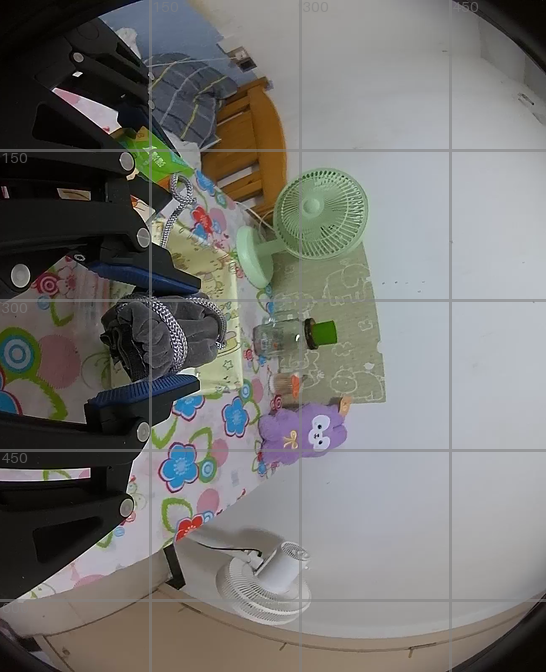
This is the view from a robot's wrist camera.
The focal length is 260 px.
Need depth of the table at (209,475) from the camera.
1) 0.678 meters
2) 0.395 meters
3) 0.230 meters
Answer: 2
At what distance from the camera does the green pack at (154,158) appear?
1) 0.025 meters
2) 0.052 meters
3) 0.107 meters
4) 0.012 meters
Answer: 3
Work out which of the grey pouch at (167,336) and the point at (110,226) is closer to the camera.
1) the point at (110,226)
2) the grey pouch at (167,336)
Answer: 1
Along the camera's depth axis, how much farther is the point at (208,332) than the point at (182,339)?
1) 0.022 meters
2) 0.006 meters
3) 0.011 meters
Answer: 1
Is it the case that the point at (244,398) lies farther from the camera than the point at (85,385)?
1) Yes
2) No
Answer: 1
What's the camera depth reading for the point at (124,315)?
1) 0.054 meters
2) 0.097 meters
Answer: 2
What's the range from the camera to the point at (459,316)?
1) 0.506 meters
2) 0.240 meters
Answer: 1
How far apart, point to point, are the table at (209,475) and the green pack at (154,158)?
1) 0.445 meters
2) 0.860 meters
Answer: 1
